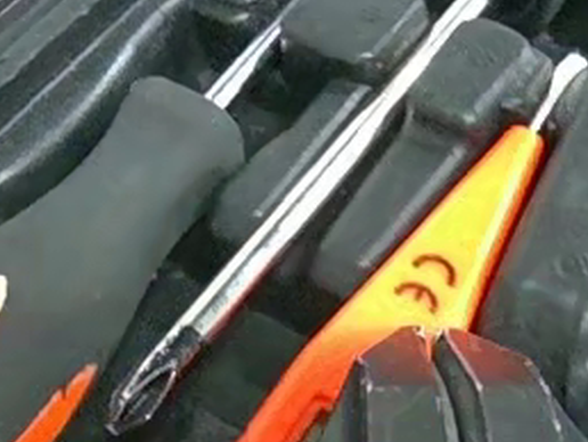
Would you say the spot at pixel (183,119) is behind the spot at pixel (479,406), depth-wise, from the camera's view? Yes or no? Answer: Yes.
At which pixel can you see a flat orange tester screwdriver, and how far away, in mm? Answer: (413,279), 106 mm
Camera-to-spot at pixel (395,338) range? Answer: About 94 mm.
